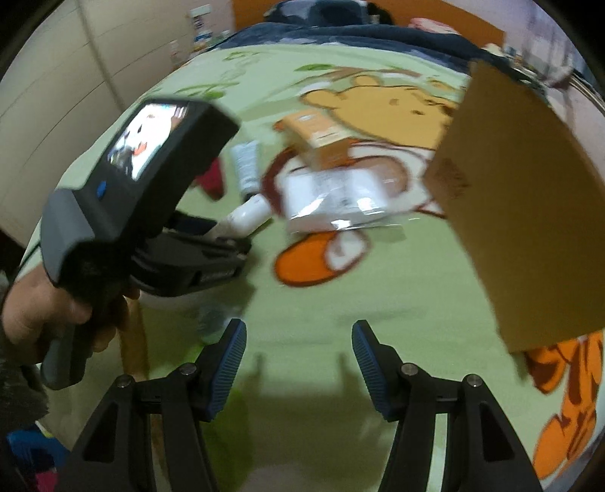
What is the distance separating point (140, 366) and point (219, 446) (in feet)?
0.347

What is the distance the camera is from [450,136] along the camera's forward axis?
0.165m

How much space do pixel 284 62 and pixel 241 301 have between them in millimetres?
632

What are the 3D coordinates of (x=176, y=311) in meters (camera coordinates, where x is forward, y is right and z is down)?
(0.197, -0.116, 0.048)

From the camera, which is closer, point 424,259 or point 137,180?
point 137,180

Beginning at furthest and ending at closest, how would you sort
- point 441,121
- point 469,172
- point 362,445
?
point 441,121 → point 469,172 → point 362,445

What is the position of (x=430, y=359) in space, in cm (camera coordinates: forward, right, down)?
(16.2, 11.3, 8.3)

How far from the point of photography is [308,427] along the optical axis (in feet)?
0.478

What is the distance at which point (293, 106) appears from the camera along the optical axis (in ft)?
1.094

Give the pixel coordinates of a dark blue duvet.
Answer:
(340, 30)

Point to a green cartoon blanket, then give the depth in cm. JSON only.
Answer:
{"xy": [340, 295], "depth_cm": 19.2}

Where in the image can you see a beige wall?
[76,76]

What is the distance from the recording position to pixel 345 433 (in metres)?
0.141

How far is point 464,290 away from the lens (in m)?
0.185

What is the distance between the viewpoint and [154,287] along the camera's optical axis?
0.098m

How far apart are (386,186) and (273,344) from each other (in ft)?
0.672

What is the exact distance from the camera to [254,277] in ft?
0.680

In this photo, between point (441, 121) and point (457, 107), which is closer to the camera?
point (457, 107)

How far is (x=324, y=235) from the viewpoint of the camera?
8.60 inches

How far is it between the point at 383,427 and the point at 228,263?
17.1 cm
